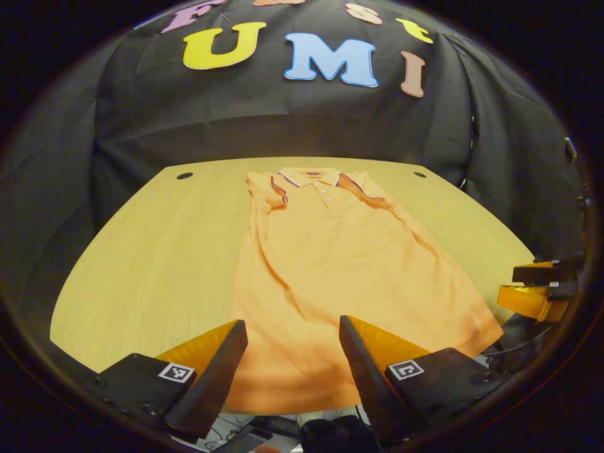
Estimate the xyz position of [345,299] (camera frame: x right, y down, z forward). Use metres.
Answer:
(0.055, 0.103, 0.231)

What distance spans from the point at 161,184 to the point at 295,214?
48.3 centimetres

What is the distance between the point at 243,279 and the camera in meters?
0.25

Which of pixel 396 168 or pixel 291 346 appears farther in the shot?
pixel 396 168

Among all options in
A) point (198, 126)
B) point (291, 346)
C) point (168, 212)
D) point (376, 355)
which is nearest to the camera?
point (376, 355)

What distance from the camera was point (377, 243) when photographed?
1.064ft

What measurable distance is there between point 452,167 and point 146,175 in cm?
148.1

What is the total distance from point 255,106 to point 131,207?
0.58m

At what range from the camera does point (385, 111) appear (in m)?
0.67

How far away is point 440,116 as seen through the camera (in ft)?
2.00

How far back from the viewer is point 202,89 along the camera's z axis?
0.53 metres

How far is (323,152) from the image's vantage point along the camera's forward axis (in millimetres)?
774

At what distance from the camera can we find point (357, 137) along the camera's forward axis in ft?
2.44

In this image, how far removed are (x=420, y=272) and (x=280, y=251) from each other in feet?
0.73

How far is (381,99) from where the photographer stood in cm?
62.6

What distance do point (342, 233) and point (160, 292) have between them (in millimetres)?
310

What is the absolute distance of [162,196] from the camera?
0.46 m

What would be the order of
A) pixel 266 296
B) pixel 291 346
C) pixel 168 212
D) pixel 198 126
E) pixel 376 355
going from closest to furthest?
pixel 376 355 < pixel 291 346 < pixel 266 296 < pixel 168 212 < pixel 198 126

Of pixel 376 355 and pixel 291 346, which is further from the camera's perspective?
pixel 291 346

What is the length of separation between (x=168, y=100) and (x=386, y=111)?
2.977 feet

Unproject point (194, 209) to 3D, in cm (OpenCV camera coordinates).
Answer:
(-23.7, -4.3, 39.6)

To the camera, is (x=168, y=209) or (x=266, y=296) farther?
(x=168, y=209)

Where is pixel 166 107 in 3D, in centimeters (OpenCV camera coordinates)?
(-54.3, -56.2, 54.0)
